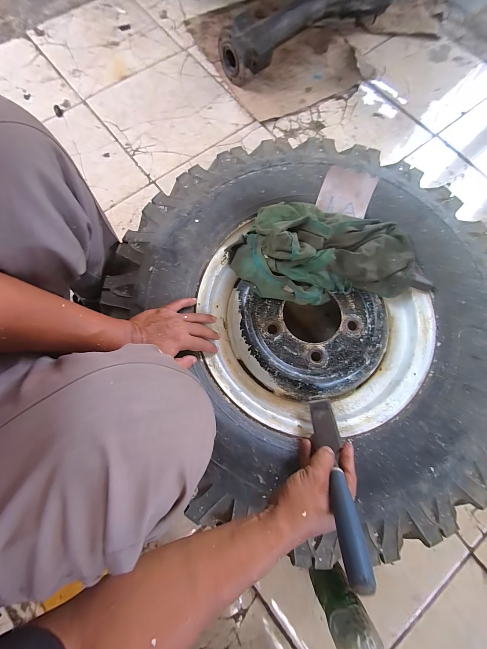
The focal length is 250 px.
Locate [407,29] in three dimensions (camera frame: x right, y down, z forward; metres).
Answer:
(0.622, -1.122, 0.937)

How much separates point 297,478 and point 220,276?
0.363 m

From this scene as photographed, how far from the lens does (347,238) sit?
46.1 centimetres

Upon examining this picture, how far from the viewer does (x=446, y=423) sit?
394mm

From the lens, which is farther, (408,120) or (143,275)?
(408,120)

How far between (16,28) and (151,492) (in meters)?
1.571

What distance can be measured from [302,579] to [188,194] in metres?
0.813

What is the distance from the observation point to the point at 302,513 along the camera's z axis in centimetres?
27.4

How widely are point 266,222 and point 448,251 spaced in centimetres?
34.8

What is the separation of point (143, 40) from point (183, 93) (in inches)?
11.95

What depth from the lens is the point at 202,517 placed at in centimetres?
36.4

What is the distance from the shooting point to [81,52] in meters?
0.856

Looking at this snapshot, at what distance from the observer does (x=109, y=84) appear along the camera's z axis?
81.8 cm

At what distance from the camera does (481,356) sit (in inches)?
16.48

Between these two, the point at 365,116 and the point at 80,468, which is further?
the point at 365,116

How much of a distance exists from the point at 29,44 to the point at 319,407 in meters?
1.491

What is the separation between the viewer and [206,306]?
0.471 metres

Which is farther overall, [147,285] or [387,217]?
[387,217]

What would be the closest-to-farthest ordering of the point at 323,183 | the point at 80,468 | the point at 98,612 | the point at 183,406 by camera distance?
the point at 80,468
the point at 183,406
the point at 98,612
the point at 323,183

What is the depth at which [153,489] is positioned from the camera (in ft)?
0.485

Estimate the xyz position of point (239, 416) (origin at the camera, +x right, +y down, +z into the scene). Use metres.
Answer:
(-0.007, 0.151, 0.408)

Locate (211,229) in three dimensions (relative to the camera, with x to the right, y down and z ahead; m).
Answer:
(-0.062, -0.183, 0.477)

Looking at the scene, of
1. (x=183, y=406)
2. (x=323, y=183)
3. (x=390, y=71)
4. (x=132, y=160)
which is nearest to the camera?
(x=183, y=406)
